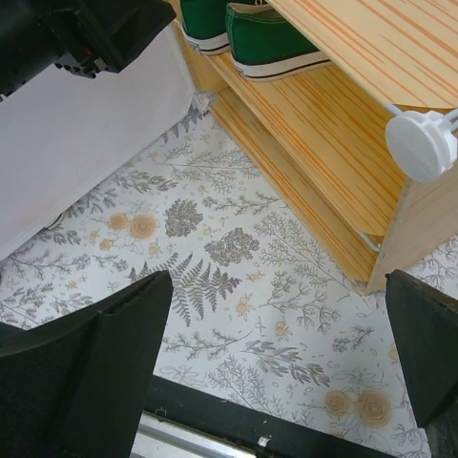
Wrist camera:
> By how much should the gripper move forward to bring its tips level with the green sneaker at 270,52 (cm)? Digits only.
32.5
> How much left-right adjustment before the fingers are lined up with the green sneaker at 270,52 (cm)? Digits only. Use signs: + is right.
-1.0
